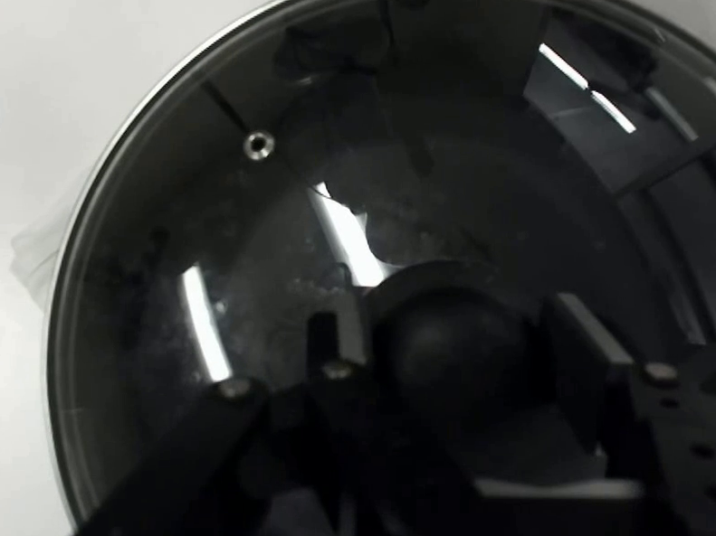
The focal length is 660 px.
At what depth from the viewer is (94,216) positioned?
21.6 centimetres

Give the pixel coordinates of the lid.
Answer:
(475, 171)

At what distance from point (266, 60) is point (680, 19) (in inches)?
8.23

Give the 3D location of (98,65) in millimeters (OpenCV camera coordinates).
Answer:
(-133, -104, 334)

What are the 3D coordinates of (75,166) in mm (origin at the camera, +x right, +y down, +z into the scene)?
(-144, -52, 333)

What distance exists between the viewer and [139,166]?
0.720 ft

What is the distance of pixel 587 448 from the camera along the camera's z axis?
14.5cm

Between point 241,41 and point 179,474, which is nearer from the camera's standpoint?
point 179,474

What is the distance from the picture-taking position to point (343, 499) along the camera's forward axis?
10.9 centimetres

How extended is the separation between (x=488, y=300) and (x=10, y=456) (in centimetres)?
28.1

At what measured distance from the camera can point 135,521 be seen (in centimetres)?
8.7

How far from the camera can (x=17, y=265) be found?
13.10 inches

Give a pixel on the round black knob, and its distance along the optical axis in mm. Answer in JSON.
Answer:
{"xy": [447, 352], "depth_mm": 158}

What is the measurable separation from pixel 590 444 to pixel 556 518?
55mm

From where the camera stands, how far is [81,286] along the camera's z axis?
0.218 m

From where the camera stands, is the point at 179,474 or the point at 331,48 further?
the point at 331,48

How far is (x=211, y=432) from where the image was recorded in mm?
105

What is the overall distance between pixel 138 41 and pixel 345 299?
23.8cm

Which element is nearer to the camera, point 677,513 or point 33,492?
point 677,513
